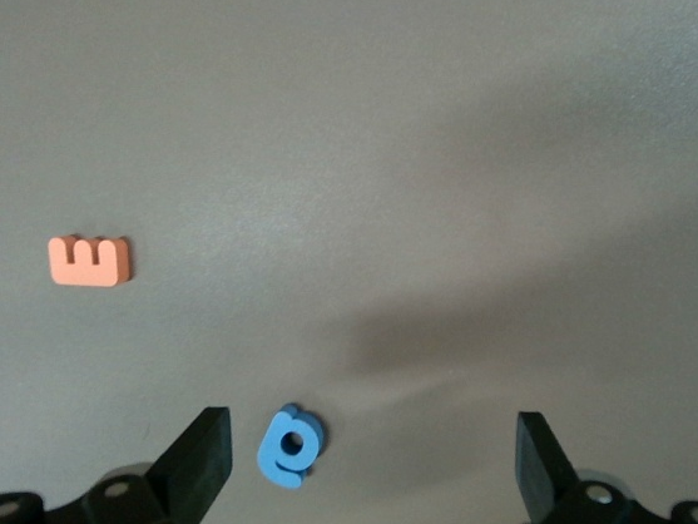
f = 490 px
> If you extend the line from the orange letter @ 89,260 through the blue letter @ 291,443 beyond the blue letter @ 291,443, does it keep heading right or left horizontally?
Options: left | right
right
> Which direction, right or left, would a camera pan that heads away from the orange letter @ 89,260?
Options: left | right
right
